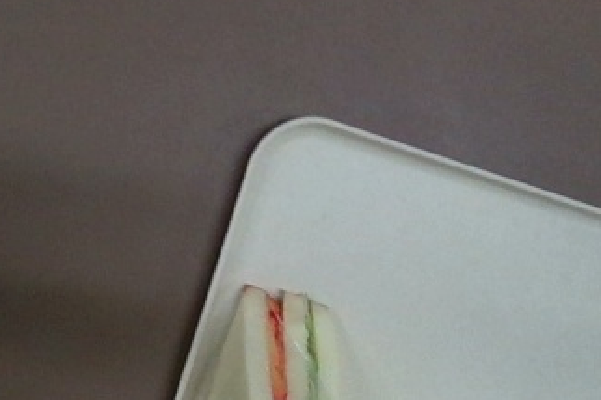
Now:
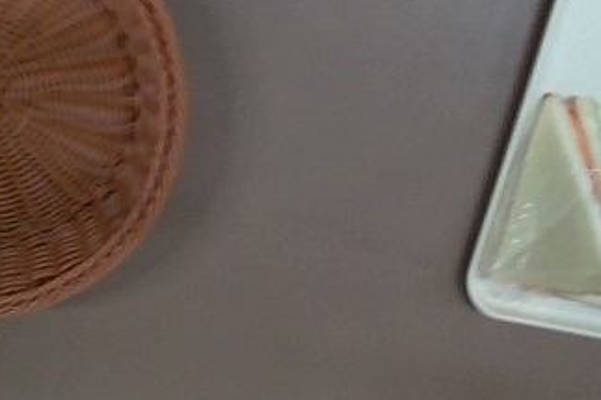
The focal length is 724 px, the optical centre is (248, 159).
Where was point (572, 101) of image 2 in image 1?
[277, 298]
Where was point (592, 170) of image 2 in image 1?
out of view
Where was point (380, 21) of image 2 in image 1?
[13, 167]
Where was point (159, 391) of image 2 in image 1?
out of view
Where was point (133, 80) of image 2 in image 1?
out of view
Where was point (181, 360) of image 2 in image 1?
out of view
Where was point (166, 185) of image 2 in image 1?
out of view
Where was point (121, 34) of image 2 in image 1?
out of view
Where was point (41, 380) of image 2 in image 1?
out of view
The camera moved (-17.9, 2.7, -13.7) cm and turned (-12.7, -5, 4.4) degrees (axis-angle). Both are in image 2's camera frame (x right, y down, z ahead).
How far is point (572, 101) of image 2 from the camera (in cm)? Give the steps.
Match in image 1: (277, 298)
Lens distortion: small
With the camera's turn undone = (277, 298) rotated by (12.7, 5, -4.4) degrees = (344, 131)
Shift in x = 344 − 572 = -228 px
Pixels from centre = 344 − 248 = 96 px
Depth = (focal length × move right − pixels from centre × move ahead) / shift = (724 × (-17.9) − 96 × (-13.7)) / (-228) = (-12959.6 − (-1315.2)) / (-228) = -11644.4 / (-228) = 51.1 cm
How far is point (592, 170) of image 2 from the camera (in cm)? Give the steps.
Match in image 1: out of view, so can't triangulate
Estimated depth ≈ 49.1 cm
